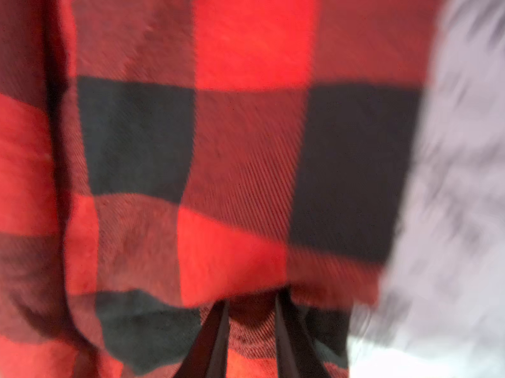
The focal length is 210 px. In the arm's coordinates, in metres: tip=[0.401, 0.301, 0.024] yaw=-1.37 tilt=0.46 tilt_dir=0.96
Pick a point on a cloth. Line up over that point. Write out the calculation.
Cloth: pixel (179, 150)
Spot straight below the gripper: (249, 308)
Offset right in the picture ~ -0.026 m
Offset up in the picture ~ 0.064 m
Picture right, in the arm's axes = (cos(yaw), sin(yaw)) = (cos(-1.37), sin(-1.37)) = (0.199, -0.980)
Picture up, in the arm's axes = (-sin(yaw), cos(yaw)) = (0.980, 0.199)
Move = offset right * picture right + offset up * picture up = -0.026 * (0.199, -0.980) + 0.064 * (0.980, 0.199) = (0.058, 0.038) m
Goal = tip + move = (0.401, 0.301) + (0.058, 0.038) = (0.459, 0.339) m
Length of the move = sqrt(0.058**2 + 0.038**2) = 0.069 m
Lined up already (within 0.02 m)? 0.069 >= 0.02, so no
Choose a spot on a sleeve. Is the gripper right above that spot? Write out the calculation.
Sleeve: pixel (5, 232)
Spot straight below the gripper: (249, 308)
Offset right in the picture ~ -0.099 m
Offset up in the picture ~ 0.031 m
Picture right, in the arm's axes = (cos(yaw), sin(yaw)) = (cos(-1.37), sin(-1.37)) = (0.199, -0.980)
Picture up, in the arm's axes = (-sin(yaw), cos(yaw)) = (0.980, 0.199)
Move = offset right * picture right + offset up * picture up = -0.099 * (0.199, -0.980) + 0.031 * (0.980, 0.199) = (0.011, 0.103) m
Goal = tip + move = (0.401, 0.301) + (0.011, 0.103) = (0.412, 0.404) m
Length of the move = sqrt(0.011**2 + 0.103**2) = 0.104 m
Lined up (within 0.02 m)? 0.104 >= 0.02, so no
